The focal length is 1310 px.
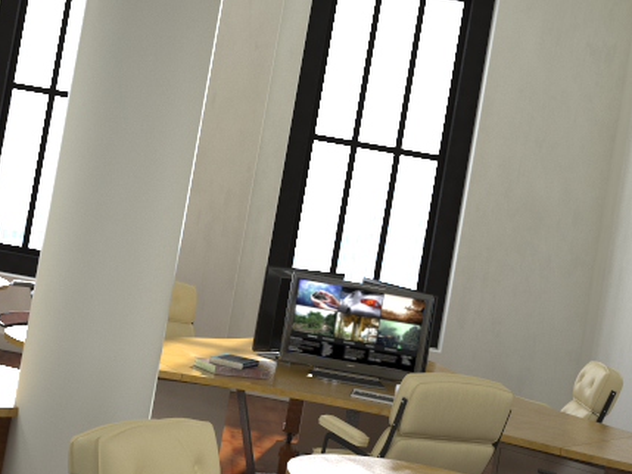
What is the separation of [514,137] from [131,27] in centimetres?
723

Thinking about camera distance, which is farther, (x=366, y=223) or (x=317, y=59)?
(x=366, y=223)

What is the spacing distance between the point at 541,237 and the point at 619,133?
1.10 metres

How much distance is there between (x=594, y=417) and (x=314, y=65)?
455cm

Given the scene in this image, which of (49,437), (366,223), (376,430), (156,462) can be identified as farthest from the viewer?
(366,223)

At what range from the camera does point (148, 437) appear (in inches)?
135

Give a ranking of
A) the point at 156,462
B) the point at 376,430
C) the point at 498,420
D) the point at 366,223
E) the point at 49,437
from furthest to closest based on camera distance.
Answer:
the point at 366,223 → the point at 376,430 → the point at 498,420 → the point at 49,437 → the point at 156,462

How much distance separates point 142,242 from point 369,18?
588 inches

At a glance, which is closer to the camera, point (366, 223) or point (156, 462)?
point (156, 462)

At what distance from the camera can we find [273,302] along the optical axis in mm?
7689

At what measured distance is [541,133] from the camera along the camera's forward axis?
11526mm

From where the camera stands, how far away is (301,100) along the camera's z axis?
1155 cm

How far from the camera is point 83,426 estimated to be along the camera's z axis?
4.70 m

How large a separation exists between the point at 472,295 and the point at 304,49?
8.46 feet

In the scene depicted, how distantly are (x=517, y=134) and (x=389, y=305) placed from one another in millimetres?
4416

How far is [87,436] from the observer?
10.8 ft

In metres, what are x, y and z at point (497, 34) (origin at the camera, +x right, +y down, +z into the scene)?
(1.55, -1.76, 11.47)

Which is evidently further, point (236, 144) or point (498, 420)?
point (236, 144)

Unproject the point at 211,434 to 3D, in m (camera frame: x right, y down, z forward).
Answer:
(-0.30, 0.56, 3.73)

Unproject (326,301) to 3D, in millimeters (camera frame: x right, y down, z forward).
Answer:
(46, 355, 7432)

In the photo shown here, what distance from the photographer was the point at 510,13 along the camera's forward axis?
11477mm

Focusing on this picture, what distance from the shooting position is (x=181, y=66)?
15.6ft

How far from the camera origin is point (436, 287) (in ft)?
38.3
